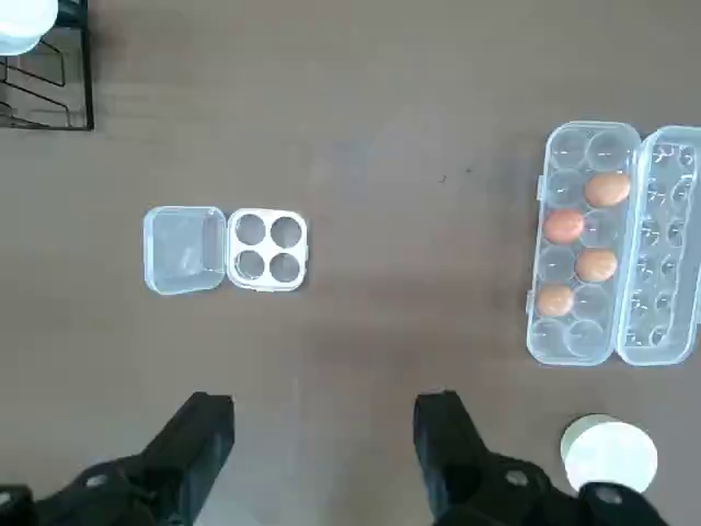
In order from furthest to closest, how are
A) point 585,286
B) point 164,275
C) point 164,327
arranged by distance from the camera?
point 164,327, point 585,286, point 164,275

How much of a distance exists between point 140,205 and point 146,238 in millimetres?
141

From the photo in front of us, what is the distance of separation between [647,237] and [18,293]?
0.86m

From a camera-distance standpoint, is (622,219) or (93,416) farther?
(93,416)

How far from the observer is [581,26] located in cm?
51.5

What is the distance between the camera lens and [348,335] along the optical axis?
23.19 inches

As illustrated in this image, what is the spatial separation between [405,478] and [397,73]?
1.841 feet

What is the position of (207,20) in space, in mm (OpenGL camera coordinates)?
(-186, 314, -533)

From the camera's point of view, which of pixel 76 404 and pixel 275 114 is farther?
pixel 76 404

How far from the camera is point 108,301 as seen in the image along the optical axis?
1.956 feet

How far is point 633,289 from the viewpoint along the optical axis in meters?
0.54

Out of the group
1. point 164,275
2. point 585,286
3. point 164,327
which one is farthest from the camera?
point 164,327

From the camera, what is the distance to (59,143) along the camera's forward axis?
0.56 metres

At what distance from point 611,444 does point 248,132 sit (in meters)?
0.64

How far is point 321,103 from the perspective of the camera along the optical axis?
0.54 m

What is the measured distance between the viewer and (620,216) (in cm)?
52.5

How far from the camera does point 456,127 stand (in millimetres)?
541

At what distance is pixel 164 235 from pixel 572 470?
0.61 metres

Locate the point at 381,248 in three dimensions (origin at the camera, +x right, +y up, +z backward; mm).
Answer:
(37, 26, -568)

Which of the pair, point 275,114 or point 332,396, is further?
point 332,396

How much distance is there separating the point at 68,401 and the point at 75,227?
0.26 m

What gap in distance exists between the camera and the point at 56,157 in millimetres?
568

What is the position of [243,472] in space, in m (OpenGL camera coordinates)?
(-0.164, -0.307, -0.629)
